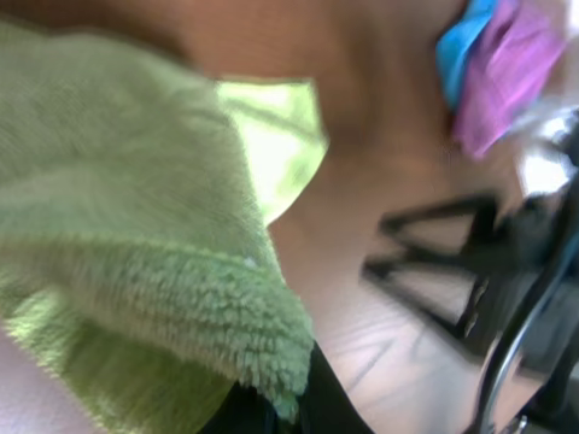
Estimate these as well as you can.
> How far away does point (502, 105) sit from the point where this was shot, in inches? Digits only.
19.3
> Please report the distance between the lens and point (127, 44). In inches, please. Digits only.
8.6
> depth of point (471, 60)
In inches, please. Digits only.
18.4
